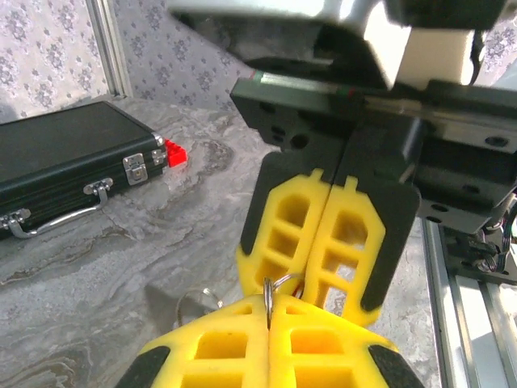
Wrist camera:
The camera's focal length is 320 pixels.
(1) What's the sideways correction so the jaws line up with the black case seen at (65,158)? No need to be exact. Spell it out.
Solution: twenty-four centimetres left
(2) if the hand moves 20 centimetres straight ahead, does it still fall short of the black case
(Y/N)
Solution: Y
